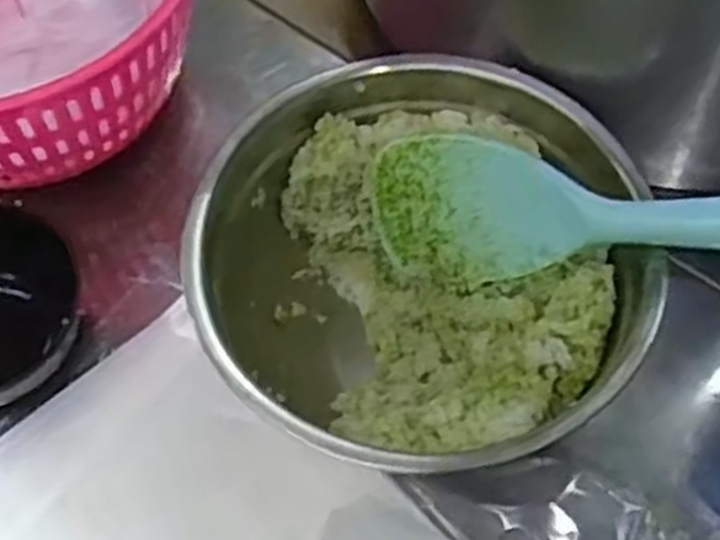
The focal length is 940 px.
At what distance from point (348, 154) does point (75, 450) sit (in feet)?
0.627

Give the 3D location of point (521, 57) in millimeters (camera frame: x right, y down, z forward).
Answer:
(77, -101, 444)

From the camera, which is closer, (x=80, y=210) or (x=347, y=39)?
(x=80, y=210)

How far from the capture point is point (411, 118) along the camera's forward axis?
1.443 feet

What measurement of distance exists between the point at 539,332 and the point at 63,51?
0.299m

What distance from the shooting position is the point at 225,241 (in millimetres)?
413

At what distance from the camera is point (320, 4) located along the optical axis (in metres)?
0.592

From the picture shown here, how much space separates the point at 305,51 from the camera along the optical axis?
57.2cm

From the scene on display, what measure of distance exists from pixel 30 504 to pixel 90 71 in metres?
0.199

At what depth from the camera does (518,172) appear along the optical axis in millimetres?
398

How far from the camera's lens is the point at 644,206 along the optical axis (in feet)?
1.245

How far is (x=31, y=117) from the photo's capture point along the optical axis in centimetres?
42.5

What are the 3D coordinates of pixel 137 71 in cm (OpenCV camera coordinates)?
(-10.4, -9.3, 44.4)

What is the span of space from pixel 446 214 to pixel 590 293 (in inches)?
2.94

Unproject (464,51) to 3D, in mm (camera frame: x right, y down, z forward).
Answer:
(52, -108, 461)

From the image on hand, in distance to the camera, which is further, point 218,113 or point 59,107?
point 218,113

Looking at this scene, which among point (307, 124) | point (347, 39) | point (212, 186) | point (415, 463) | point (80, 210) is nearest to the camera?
point (415, 463)

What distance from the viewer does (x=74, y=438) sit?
45.3cm

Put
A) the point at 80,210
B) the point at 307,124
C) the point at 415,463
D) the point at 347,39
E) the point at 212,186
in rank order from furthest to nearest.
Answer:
the point at 347,39 > the point at 80,210 > the point at 307,124 > the point at 212,186 > the point at 415,463

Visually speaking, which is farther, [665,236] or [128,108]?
[128,108]

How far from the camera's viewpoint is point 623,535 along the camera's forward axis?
1.352 ft

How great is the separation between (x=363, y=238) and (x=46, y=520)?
7.74 inches
